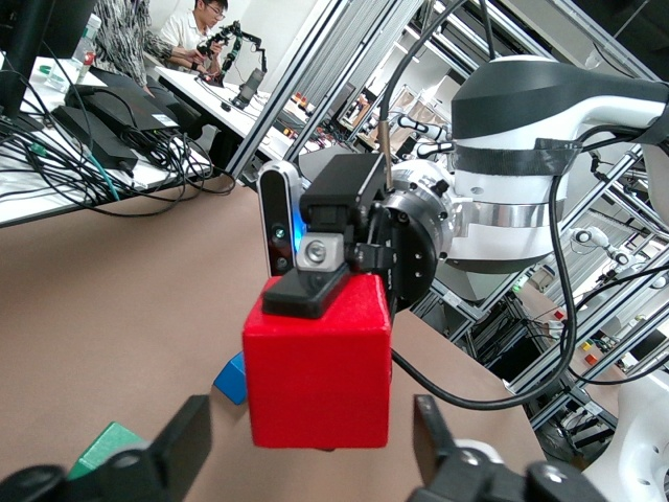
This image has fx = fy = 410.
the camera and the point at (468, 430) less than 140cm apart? Yes.
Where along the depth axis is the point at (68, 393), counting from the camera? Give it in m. Approximately 0.456m.
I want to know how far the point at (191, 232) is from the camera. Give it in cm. Approximately 90.4cm.
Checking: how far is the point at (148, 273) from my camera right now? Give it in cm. Approximately 70.6cm.
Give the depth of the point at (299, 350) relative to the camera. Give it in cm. Approximately 14.9cm.
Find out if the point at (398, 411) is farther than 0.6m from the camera Yes.
